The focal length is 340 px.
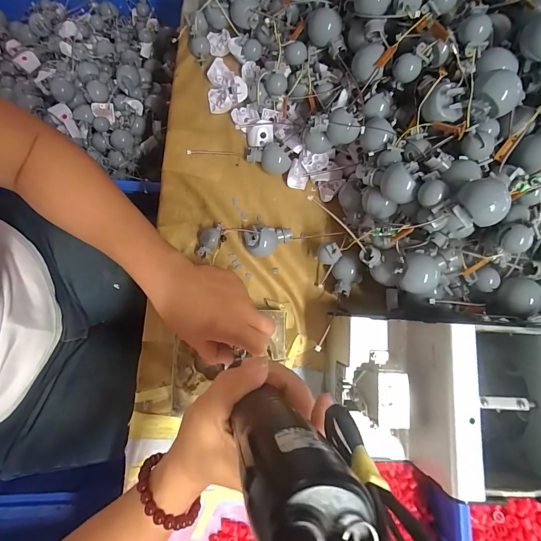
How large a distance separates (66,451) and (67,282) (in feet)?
0.677

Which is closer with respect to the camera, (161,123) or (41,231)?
(41,231)

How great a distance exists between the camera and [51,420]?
416mm

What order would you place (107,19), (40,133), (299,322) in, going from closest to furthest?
1. (40,133)
2. (299,322)
3. (107,19)

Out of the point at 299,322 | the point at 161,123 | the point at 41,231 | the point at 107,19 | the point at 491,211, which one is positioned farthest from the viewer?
the point at 107,19

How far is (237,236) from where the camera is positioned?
38.8 cm

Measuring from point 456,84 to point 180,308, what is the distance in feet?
1.017

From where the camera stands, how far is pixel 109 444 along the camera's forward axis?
0.445 m

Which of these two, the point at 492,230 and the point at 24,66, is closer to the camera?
the point at 492,230

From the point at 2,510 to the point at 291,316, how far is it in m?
0.739

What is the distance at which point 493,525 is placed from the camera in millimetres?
351

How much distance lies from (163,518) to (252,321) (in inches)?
5.78

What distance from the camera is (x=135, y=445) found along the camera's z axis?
0.366m

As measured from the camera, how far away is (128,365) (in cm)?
46.3

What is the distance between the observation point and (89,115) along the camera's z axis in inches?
21.51

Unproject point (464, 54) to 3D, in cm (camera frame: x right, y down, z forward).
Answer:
(17.5, -19.6, 28.8)

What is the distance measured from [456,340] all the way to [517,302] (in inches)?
3.75

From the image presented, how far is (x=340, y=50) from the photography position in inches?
13.68

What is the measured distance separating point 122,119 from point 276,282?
0.426 meters

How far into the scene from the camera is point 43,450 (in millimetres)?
429

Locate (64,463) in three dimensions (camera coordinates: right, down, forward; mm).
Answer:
(-256, 236, 445)

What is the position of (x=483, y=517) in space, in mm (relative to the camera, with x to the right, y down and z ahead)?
(205, 234, 352)
